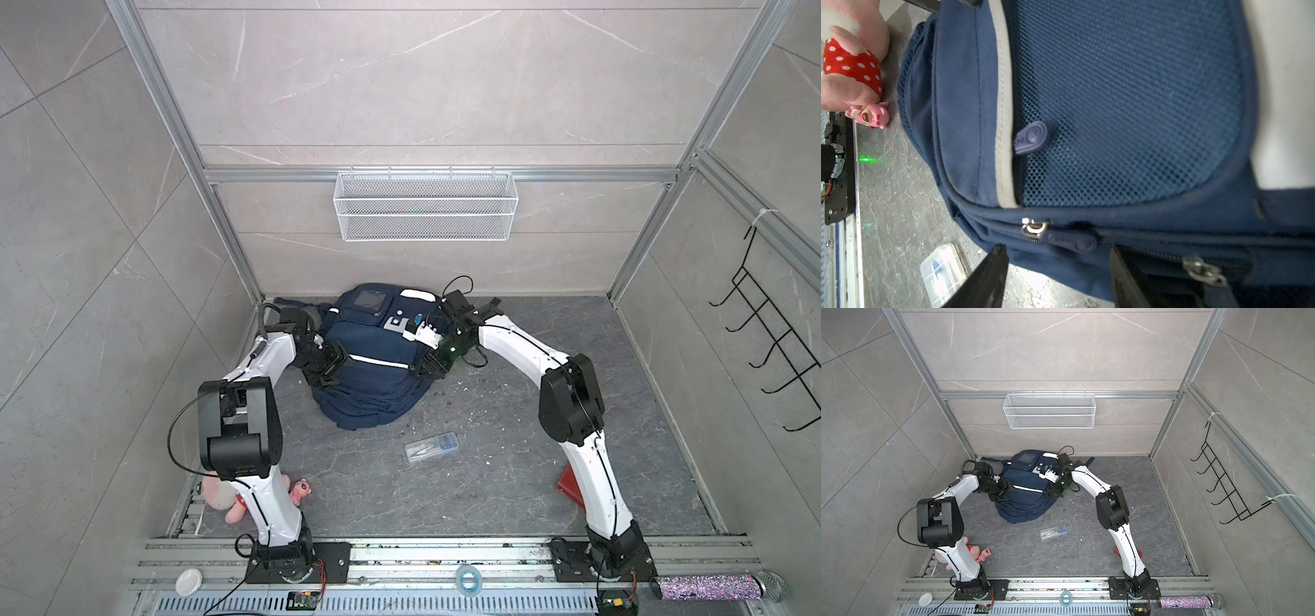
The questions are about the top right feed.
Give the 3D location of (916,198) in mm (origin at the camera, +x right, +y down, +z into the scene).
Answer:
(-208, 61, 252)

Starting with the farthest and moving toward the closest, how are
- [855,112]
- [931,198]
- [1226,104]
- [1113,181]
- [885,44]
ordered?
[885,44] → [855,112] → [931,198] → [1113,181] → [1226,104]

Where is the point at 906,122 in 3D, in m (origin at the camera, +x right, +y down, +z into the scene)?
(-0.156, -0.030, 0.177)

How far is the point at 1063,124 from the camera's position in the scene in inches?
3.33

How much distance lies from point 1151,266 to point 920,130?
204mm

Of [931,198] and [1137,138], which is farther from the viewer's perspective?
[931,198]

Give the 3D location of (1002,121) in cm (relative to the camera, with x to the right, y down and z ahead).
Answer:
(-3.0, -1.6, 9.3)

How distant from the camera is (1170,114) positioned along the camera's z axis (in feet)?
0.214

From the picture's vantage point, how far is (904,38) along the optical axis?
322 mm

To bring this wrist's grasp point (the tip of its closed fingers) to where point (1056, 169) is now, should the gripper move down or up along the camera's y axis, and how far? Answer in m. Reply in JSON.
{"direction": "up", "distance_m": 0.043}

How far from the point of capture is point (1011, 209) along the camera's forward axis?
0.306 ft

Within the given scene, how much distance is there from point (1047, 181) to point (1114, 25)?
7.2 cm

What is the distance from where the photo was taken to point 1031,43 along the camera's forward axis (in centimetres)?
9.5

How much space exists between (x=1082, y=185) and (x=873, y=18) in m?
0.450

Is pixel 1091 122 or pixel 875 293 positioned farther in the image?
pixel 875 293

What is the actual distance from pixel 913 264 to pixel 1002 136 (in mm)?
268

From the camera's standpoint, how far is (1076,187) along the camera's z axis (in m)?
0.083

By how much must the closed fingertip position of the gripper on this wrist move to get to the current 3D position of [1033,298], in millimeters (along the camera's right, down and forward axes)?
(-24, 87, 80)

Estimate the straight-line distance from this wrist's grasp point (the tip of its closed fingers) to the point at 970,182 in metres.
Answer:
0.065

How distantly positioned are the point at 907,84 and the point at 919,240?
0.197 m

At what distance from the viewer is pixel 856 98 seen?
0.888ft

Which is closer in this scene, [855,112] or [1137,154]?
[1137,154]

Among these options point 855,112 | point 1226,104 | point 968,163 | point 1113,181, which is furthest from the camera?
point 855,112

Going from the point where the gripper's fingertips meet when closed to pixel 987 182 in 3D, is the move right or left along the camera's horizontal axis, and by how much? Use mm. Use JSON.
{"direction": "left", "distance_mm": 39}

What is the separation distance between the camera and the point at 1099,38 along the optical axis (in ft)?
0.250

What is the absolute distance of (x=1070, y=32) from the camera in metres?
0.085

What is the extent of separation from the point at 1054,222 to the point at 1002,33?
10.4 centimetres
